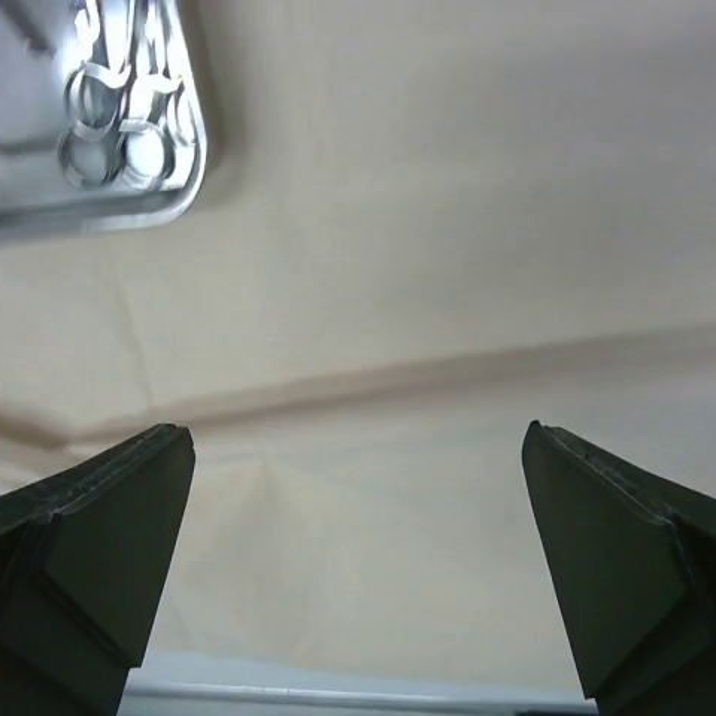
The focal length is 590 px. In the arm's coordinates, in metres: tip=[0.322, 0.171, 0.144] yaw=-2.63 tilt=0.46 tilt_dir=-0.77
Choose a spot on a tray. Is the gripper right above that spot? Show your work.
Tray: pixel (51, 123)
Spot straight below the gripper: (391, 276)
Gap right in the picture ~ -0.153 m
Gap up in the picture ~ 0.065 m
Picture right, in the arm's axes = (cos(yaw), sin(yaw)) = (cos(-2.63), sin(-2.63)) = (-0.872, -0.490)
Picture up, in the arm's axes = (-sin(yaw), cos(yaw)) = (0.490, -0.872)
Move = gap right * picture right + gap up * picture up = -0.153 * (-0.872, -0.490) + 0.065 * (0.490, -0.872) = (0.165, 0.018) m
New position = tip + move = (0.322, 0.171) + (0.165, 0.018) = (0.487, 0.189) m
Distance to move = sqrt(0.165**2 + 0.018**2) = 0.166 m
Lined up (within 0.02 m)? 0.166 >= 0.02, so no
